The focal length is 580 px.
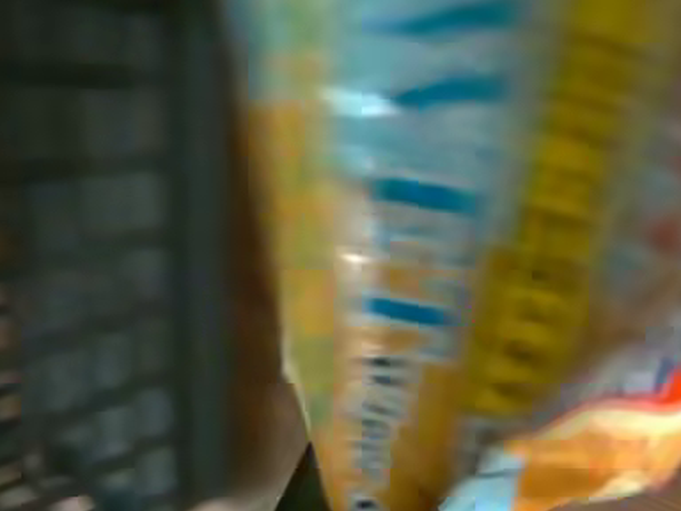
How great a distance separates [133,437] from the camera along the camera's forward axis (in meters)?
0.295

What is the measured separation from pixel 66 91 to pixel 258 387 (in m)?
0.174

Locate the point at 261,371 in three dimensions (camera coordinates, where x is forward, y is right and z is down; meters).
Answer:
(0.313, -0.042, 0.063)

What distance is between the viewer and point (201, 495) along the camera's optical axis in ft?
1.116

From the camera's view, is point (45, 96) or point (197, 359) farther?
point (197, 359)

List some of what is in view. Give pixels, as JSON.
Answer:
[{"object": "snack packet", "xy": [504, 231]}]

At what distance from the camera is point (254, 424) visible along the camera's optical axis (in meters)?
0.327

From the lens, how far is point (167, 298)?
0.960 feet

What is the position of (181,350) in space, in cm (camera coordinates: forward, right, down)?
(30.5, -8.3, 5.0)

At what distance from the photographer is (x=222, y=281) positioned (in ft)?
1.038

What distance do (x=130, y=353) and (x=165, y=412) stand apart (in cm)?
4.3

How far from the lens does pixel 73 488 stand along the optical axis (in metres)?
0.278

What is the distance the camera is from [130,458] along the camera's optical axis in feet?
0.970

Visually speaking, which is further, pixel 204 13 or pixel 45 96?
pixel 204 13

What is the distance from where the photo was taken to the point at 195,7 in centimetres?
27.3

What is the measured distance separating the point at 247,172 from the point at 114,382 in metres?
0.120

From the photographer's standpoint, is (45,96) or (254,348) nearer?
(45,96)
